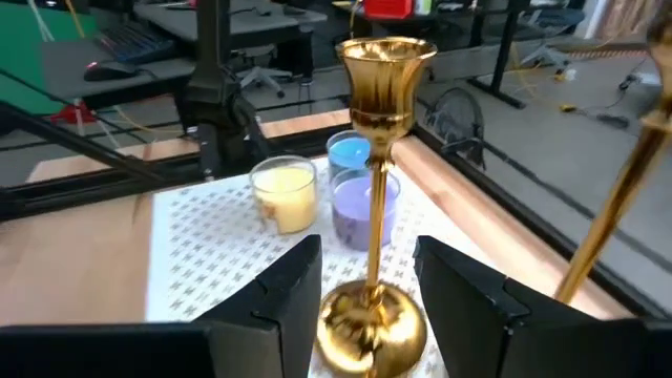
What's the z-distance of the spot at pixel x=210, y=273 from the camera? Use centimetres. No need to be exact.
Around 24 centimetres.
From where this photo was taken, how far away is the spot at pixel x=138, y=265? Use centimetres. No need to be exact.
Its depth is about 45 centimetres.
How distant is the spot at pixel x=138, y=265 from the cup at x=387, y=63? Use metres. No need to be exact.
Around 0.47 metres, point to point.
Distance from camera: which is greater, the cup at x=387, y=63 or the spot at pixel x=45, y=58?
That's the spot at pixel x=45, y=58.
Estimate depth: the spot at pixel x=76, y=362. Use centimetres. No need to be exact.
Looks like 4 centimetres.
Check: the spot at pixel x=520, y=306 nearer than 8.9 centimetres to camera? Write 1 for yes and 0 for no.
1
